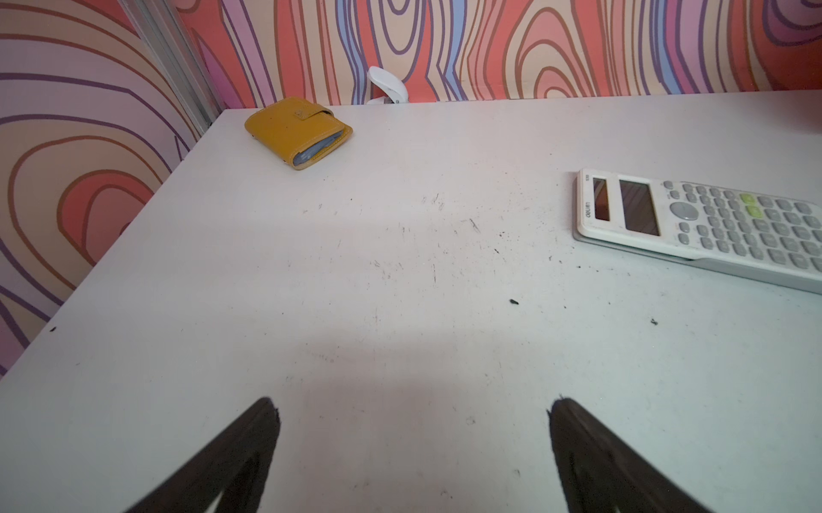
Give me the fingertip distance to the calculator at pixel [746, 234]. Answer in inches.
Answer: roughly 10.6 inches
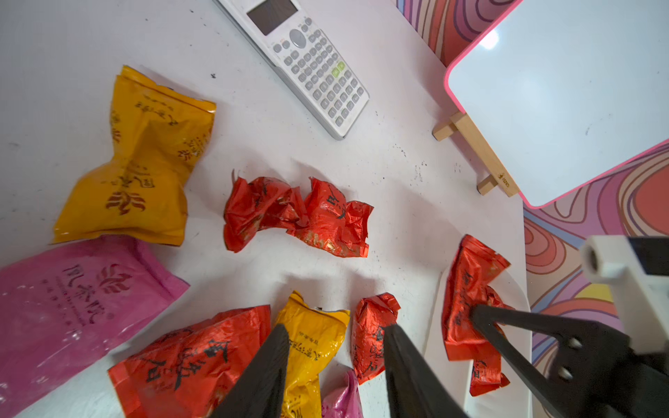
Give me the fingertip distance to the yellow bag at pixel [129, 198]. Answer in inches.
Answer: roughly 4.8 inches
